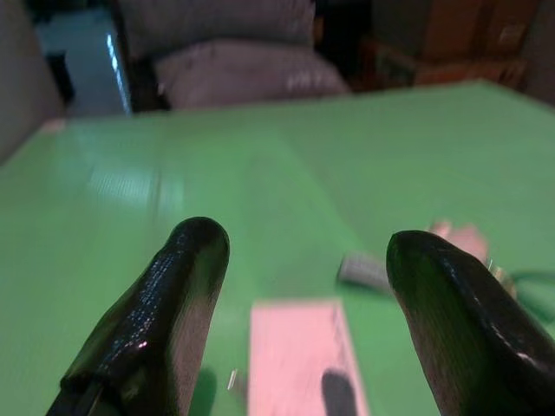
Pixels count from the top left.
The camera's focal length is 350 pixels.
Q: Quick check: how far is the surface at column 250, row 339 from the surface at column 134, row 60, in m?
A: roughly 0.742 meters
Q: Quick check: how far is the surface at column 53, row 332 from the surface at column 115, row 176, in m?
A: roughly 0.170 meters
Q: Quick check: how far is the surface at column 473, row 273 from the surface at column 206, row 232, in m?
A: roughly 0.061 meters
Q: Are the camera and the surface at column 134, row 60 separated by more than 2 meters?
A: no
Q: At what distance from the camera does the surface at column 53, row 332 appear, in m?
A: roughly 0.183 meters
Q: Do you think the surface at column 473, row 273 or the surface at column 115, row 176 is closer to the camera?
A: the surface at column 473, row 273
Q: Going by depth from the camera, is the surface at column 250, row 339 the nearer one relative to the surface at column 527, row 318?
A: no
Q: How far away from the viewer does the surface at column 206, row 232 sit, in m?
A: roughly 0.090 meters
